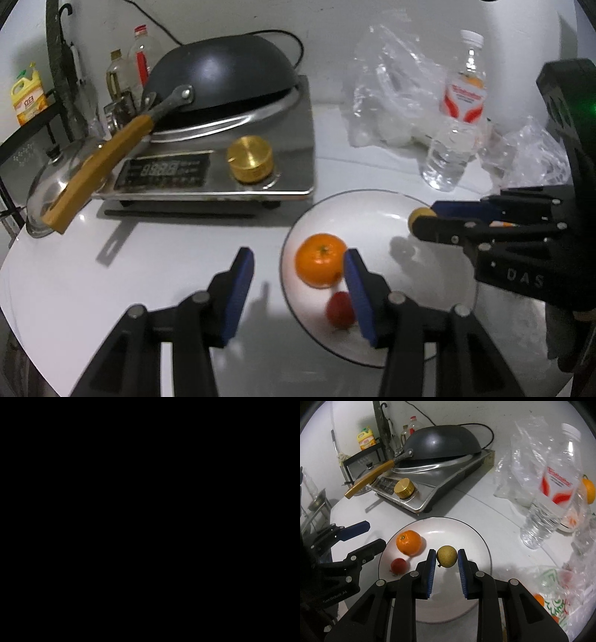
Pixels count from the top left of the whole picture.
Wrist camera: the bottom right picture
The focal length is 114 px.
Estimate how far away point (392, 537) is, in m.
0.190
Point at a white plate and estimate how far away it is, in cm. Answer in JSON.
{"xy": [477, 534], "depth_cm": 17.6}
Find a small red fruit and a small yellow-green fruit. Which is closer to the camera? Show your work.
Small red fruit: pixel (398, 565), depth ~ 15.7 cm
Small yellow-green fruit: pixel (446, 556), depth ~ 11.4 cm
Compare the depths: 11.4 < 15.7
Answer: small yellow-green fruit
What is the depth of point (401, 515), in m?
0.279
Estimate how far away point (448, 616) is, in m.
0.104
